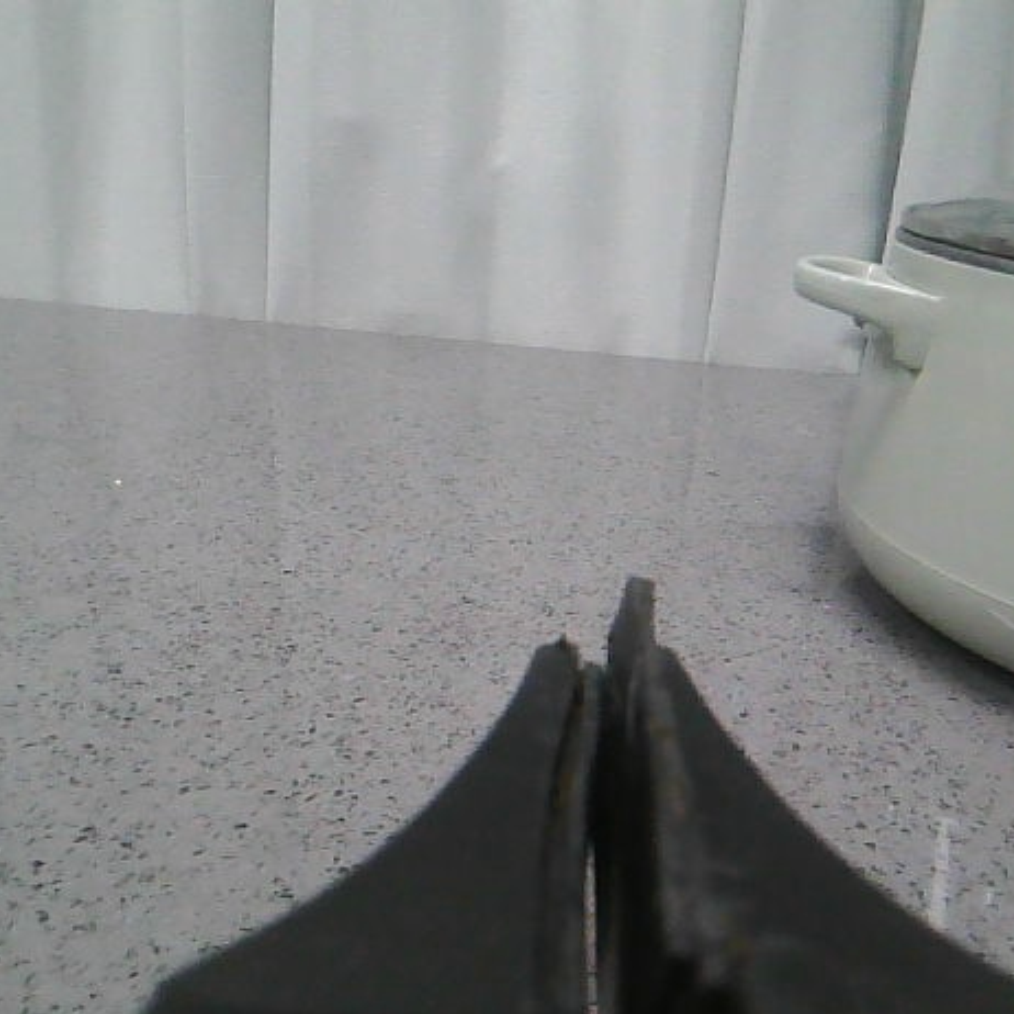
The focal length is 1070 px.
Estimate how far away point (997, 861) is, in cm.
26.6
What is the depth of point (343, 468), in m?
0.497
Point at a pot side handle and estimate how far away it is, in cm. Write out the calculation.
Position in the image: (857, 286)
Edges: (797, 262), (931, 337)
Apparent size = sqrt((931 - 797)**2 + (337 - 262)**2) = 154 px
Actual size ~ 5.3 cm
Depth = focal length * actual size / apparent size = 1070 * 5.3 / 154 = 36.8 cm
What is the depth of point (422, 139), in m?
0.730
